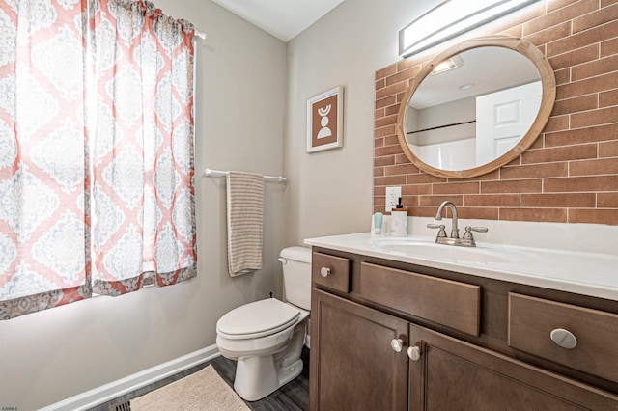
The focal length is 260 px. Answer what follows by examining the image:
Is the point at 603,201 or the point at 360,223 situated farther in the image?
the point at 360,223

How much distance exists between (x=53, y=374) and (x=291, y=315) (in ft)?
3.85

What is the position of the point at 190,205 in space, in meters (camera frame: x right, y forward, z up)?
(-0.74, 1.61, 0.00)

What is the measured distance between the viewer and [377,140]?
151cm

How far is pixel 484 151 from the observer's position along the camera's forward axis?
1104 millimetres

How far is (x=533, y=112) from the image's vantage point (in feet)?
3.24

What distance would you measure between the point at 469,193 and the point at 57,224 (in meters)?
1.89

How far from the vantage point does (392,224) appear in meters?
1.33

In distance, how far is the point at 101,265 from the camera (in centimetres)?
129

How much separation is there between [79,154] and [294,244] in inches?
55.9

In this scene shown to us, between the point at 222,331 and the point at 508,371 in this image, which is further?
the point at 222,331

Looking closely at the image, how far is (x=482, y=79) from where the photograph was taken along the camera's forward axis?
44.2 inches

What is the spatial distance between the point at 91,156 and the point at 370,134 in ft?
4.90

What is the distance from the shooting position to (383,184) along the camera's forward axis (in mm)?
1475

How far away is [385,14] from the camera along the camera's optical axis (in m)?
1.45

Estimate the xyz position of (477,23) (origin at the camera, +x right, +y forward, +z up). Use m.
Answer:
(0.73, 1.11, 0.79)

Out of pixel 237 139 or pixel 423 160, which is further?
pixel 237 139

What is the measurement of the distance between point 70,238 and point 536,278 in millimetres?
1761

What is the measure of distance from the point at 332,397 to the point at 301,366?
2.21ft

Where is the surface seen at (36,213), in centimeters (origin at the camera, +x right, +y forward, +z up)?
(-121, 114, -4)

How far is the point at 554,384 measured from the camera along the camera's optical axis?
56cm

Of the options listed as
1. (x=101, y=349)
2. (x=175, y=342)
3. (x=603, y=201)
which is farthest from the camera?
(x=175, y=342)

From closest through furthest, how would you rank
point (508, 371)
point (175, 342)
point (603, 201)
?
1. point (508, 371)
2. point (603, 201)
3. point (175, 342)
